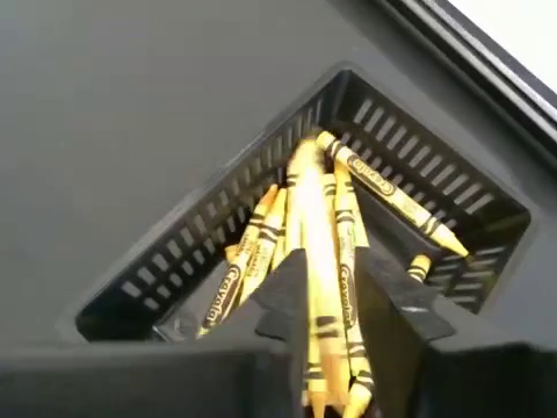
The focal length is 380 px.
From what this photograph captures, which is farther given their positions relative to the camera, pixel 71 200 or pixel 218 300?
pixel 71 200

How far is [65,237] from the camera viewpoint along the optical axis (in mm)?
181

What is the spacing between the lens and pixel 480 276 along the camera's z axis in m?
0.154

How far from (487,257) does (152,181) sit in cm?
16.3

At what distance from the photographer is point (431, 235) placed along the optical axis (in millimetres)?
180

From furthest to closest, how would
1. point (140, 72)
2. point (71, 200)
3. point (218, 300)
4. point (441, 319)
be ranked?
point (140, 72) → point (71, 200) → point (218, 300) → point (441, 319)

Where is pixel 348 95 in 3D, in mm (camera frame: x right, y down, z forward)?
(33, -53, 177)

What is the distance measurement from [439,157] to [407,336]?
0.406ft

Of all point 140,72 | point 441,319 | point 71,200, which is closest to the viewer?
point 441,319

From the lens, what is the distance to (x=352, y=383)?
149 mm

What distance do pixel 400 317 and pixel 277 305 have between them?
23 mm

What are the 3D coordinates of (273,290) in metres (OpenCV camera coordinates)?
(-0.001, 0.017, 0.079)

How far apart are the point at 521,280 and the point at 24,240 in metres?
0.251

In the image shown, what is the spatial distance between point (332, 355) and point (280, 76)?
162 millimetres

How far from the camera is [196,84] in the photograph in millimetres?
220

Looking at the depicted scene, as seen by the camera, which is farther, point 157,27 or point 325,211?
point 157,27

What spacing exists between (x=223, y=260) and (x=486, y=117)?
0.187 m

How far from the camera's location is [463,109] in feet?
0.774

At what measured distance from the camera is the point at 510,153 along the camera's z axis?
0.227 metres

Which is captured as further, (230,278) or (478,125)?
(478,125)

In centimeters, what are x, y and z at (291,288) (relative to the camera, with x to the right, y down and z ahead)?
(0.3, 1.7, 8.0)

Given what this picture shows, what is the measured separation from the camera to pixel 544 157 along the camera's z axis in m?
0.222

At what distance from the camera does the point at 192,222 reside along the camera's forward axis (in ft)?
0.473
